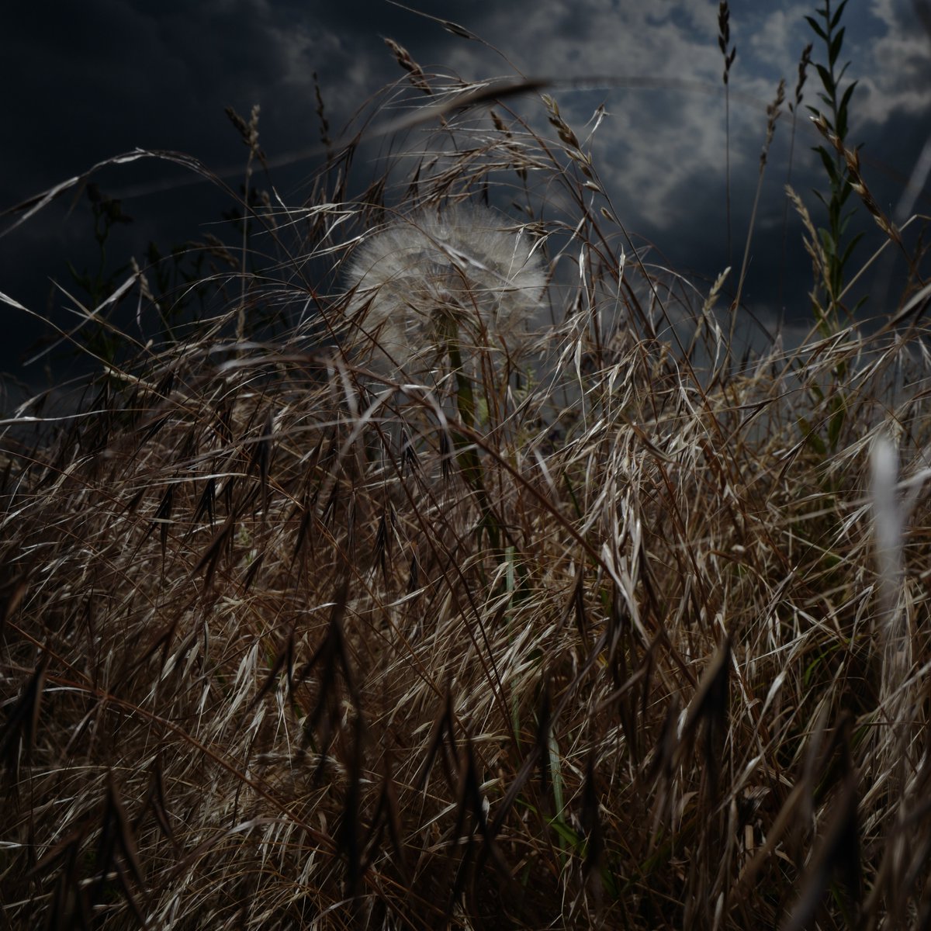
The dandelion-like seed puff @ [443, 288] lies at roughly 46.8 centimetres from the camera.
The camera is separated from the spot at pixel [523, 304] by 49.2 centimetres.
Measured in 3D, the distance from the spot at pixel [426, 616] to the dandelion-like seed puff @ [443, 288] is 13.0 centimetres.
